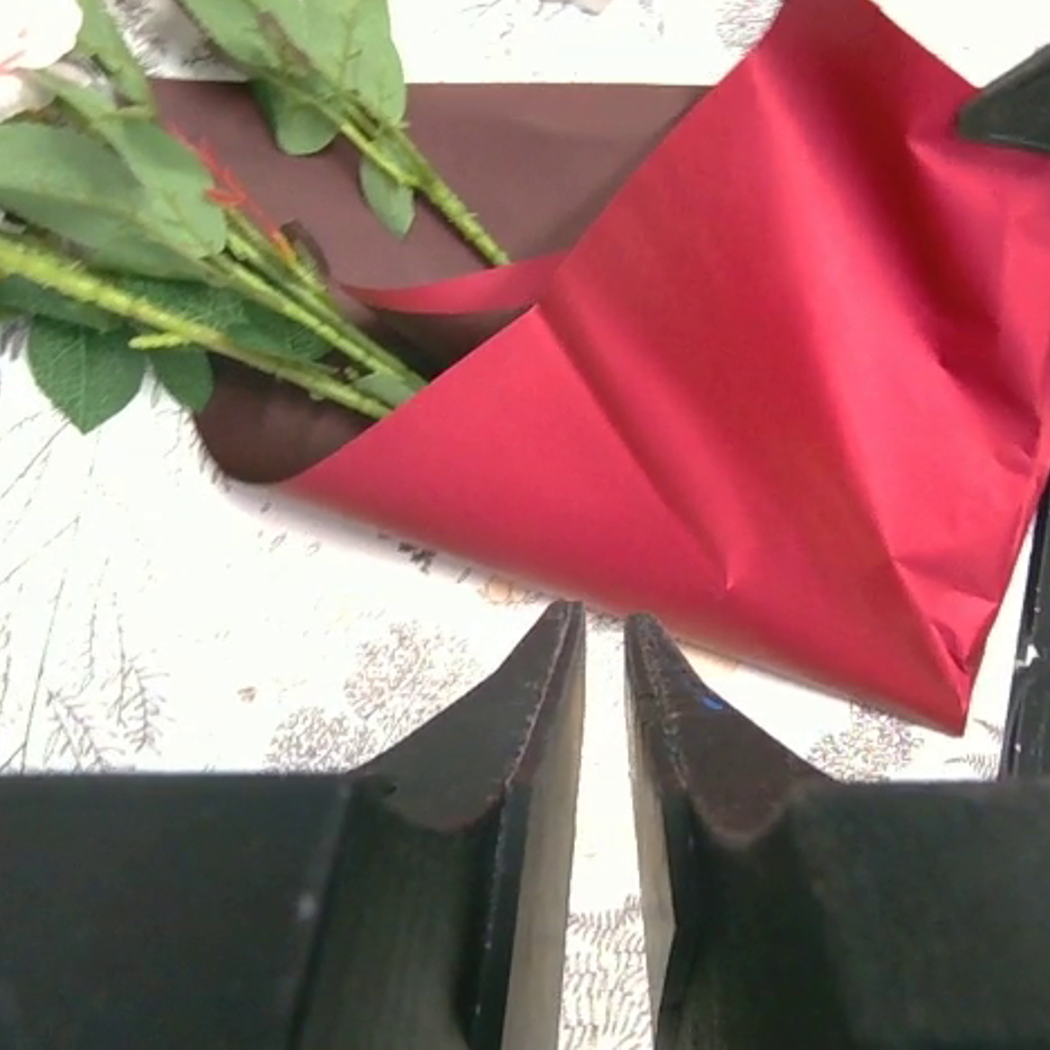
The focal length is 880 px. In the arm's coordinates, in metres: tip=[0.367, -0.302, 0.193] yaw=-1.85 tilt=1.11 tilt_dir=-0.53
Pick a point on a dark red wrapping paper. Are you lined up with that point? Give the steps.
Dark red wrapping paper: at (766, 420)
Where the gripper would land if it went straight down: (381, 647)
Error right in the picture ≈ 0.141 m
Error up in the picture ≈ 0.092 m
Picture right, in the arm's axes = (cos(yaw), sin(yaw)) = (cos(-1.85), sin(-1.85)) = (-0.276, -0.961)
Picture up, in the arm's axes = (-sin(yaw), cos(yaw)) = (0.961, -0.276)
Move = error right * picture right + error up * picture up = 0.141 * (-0.276, -0.961) + 0.092 * (0.961, -0.276) = (0.049, -0.161) m
Target = tip + move = (0.367, -0.302) + (0.049, -0.161) = (0.416, -0.463) m
Distance to move = sqrt(0.049^2 + (-0.161)^2) = 0.168 m
Lined up (within 0.02 m)? 0.168 >= 0.02, so no
